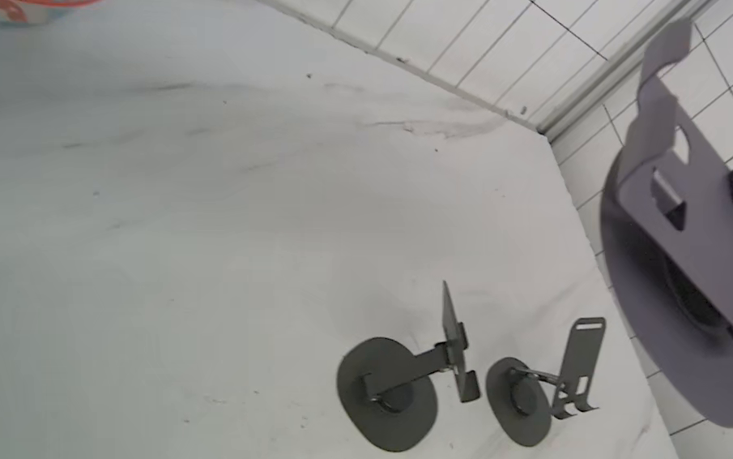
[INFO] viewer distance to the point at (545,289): 24.5 inches
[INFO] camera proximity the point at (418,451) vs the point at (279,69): the point at (418,451)
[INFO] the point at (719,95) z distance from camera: 25.6 inches
